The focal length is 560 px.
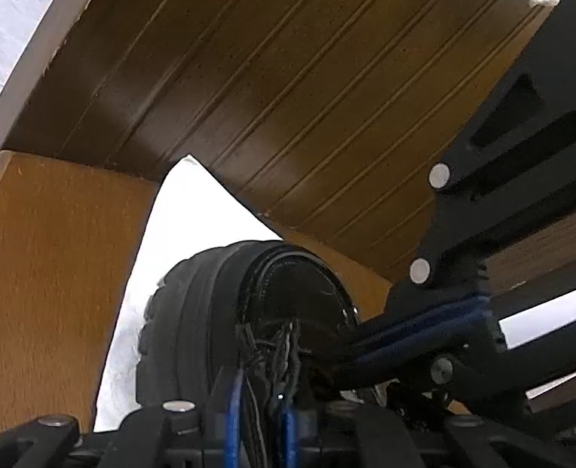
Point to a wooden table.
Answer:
(19, 289)

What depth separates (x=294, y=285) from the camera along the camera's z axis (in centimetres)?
19.8

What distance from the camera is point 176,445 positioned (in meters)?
0.098

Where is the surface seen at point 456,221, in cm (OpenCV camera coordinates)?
(4.3, -0.3, 14.0)

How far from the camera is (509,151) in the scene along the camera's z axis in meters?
0.140

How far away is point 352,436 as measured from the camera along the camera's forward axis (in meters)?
0.104

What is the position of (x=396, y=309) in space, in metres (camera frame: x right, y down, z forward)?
(0.028, 0.019, 0.145)

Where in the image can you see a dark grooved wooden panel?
(298, 40)

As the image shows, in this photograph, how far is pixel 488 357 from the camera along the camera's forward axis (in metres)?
0.121

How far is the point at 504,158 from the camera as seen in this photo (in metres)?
0.142

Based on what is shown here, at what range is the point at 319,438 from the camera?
106 millimetres

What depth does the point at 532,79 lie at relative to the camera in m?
0.134
